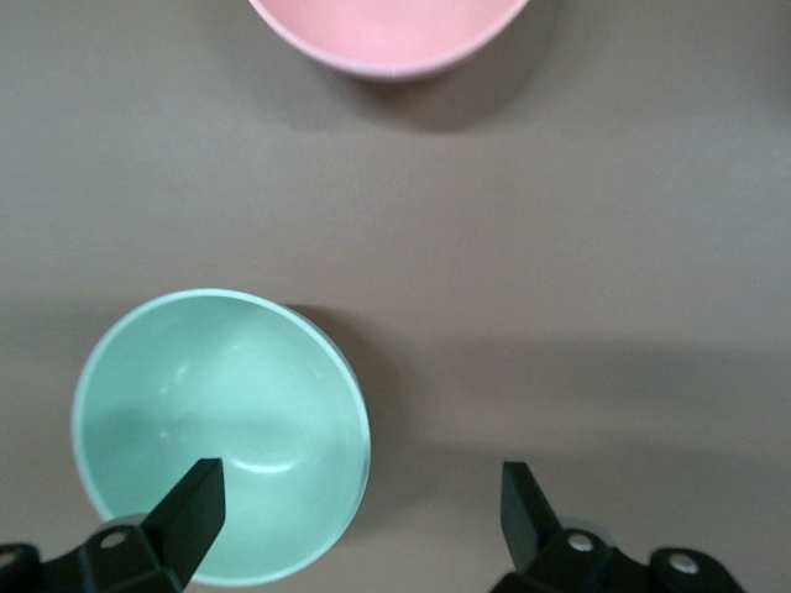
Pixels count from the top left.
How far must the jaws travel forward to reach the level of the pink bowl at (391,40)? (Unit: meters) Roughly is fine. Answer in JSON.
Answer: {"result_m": 0.08}
